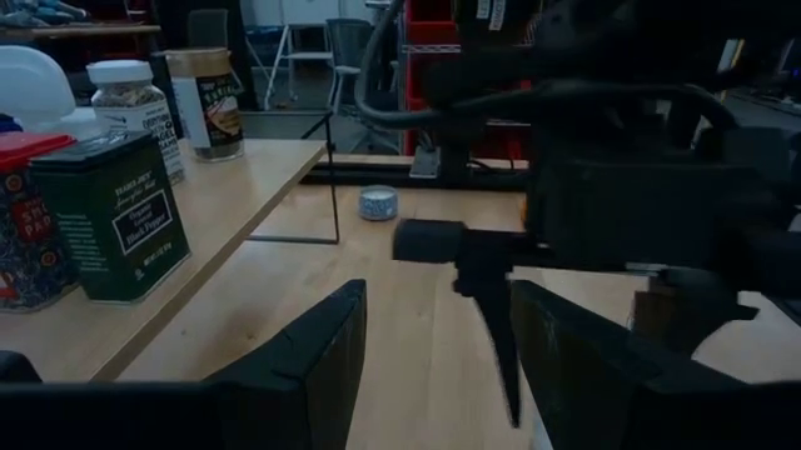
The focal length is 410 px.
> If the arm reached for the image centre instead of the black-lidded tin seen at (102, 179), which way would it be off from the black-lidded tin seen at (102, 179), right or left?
right
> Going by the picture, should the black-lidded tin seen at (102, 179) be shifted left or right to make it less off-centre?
right
